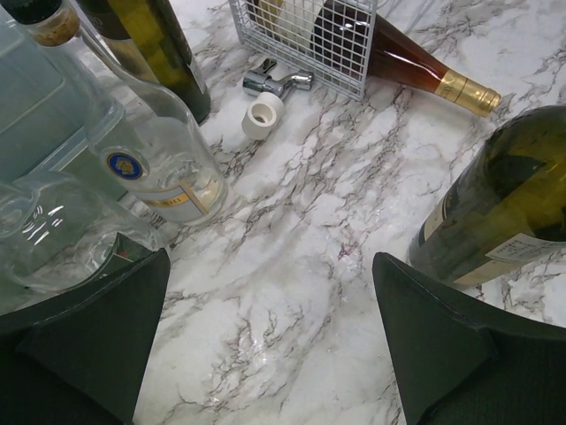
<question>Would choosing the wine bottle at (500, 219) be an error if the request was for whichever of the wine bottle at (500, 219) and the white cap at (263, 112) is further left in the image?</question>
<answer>Yes.</answer>
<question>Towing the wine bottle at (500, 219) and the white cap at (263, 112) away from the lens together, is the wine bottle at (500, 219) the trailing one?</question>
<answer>Yes.</answer>
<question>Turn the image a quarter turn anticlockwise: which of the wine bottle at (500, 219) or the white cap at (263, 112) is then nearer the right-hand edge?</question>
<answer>The wine bottle.</answer>
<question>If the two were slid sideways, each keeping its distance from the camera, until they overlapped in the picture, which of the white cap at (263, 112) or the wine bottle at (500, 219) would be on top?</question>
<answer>The wine bottle.</answer>
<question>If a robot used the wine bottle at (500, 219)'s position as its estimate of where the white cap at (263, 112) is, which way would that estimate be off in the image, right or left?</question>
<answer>Right.</answer>
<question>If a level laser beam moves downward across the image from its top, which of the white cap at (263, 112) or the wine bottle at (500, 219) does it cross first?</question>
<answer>The white cap.</answer>
